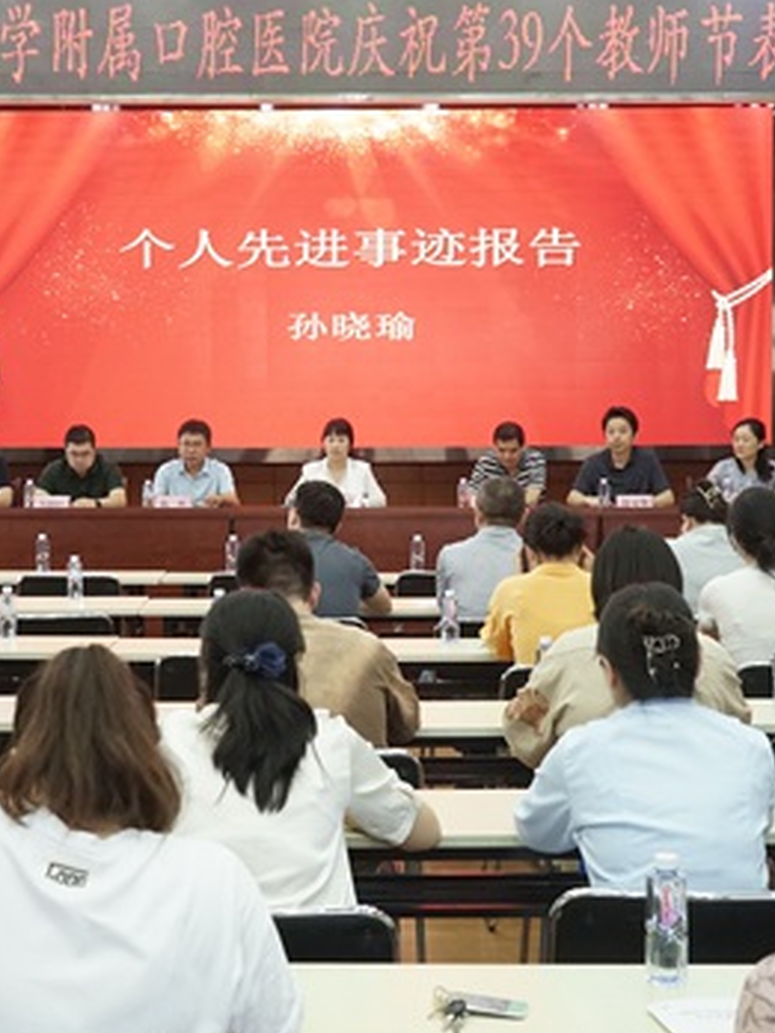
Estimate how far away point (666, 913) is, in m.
2.485
